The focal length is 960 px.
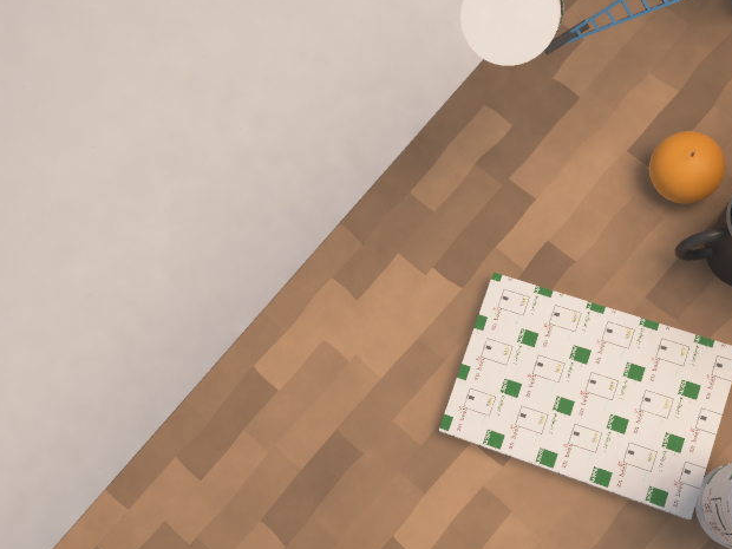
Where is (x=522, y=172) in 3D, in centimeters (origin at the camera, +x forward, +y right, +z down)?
(96.4, 15.7, -10.2)

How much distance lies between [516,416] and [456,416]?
5.6 cm

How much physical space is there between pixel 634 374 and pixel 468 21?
41.9 cm

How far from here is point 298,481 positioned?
36.44 inches

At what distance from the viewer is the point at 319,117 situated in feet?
6.760

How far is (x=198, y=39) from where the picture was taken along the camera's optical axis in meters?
2.156

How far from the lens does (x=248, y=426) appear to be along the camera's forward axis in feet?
3.107

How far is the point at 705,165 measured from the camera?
0.875 m

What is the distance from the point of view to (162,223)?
2.061m

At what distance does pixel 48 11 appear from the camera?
7.354ft

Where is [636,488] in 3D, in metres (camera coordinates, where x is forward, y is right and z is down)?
(0.855, 0.242, 0.191)

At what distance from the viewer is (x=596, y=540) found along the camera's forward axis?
86.8cm

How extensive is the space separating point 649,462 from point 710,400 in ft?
0.255

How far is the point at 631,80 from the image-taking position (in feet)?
3.180

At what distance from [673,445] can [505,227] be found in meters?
0.260

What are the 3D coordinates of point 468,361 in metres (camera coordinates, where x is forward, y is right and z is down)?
(0.908, 0.097, 0.083)
